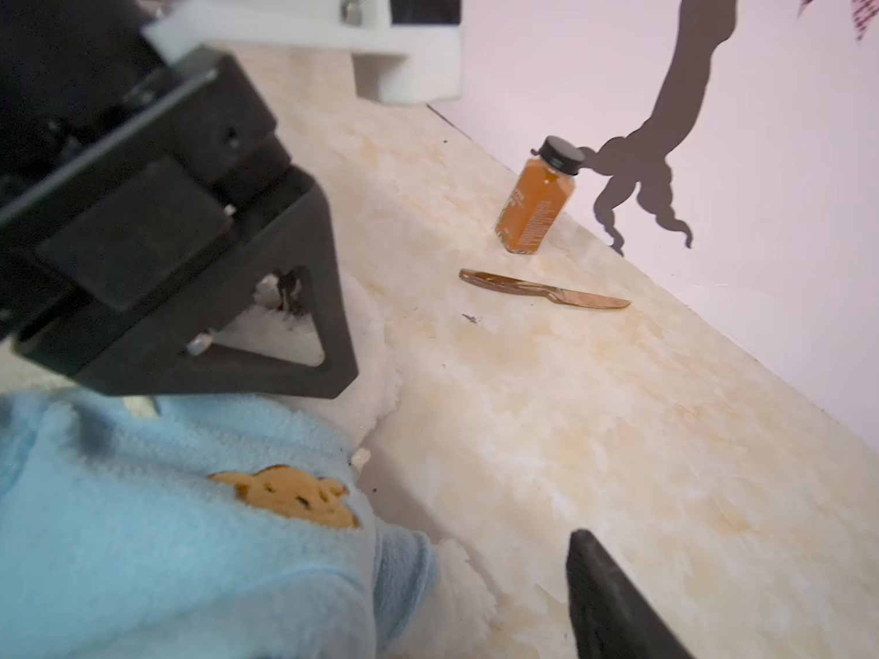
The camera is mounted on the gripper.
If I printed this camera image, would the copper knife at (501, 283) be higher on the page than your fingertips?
yes
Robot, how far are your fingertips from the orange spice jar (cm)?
34.0
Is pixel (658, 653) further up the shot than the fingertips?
no
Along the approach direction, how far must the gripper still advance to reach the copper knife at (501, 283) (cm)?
29.0
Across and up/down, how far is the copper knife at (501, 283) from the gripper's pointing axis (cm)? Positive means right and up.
[4.4, -4.3]
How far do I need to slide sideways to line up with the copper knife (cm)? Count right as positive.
4.4
